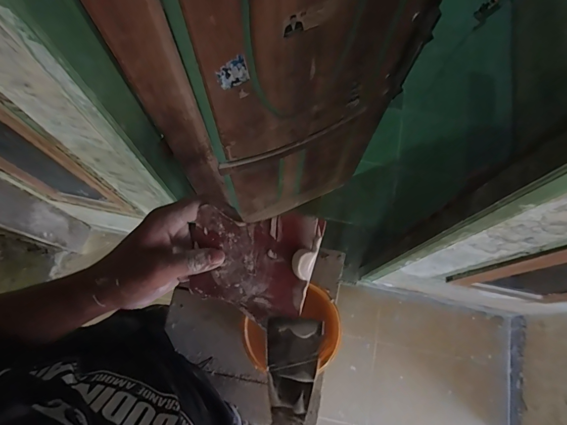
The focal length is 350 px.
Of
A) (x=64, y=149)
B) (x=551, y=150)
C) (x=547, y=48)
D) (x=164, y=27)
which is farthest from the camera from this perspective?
(x=547, y=48)

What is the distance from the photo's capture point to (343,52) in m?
0.888

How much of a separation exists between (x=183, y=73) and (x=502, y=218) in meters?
0.734

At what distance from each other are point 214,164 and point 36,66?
591 mm

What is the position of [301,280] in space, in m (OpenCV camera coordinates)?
(0.015, 0.058, 0.297)

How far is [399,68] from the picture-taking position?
41.38 inches

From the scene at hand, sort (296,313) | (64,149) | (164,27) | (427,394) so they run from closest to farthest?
1. (296,313)
2. (164,27)
3. (64,149)
4. (427,394)

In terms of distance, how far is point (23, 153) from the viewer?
998 mm

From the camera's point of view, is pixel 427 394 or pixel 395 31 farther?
pixel 427 394

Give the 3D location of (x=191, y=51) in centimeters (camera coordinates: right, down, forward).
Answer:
(-18.6, -32.7, 70.5)

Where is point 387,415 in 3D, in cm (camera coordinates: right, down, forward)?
(49.5, 96.3, 164.7)

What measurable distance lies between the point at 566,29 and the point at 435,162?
106.8cm

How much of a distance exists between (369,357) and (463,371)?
1.445 ft

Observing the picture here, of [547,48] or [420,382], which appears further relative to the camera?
[547,48]

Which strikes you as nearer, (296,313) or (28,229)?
(296,313)

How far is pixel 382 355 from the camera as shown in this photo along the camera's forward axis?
67.80 inches

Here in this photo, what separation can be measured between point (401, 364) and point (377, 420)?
283 millimetres

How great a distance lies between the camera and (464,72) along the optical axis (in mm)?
2129

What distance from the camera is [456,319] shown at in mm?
1704

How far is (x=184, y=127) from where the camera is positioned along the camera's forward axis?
2.874ft

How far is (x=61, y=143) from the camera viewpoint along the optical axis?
815 millimetres

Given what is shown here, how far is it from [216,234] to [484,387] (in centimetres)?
184.0

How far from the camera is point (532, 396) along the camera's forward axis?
4.942 feet
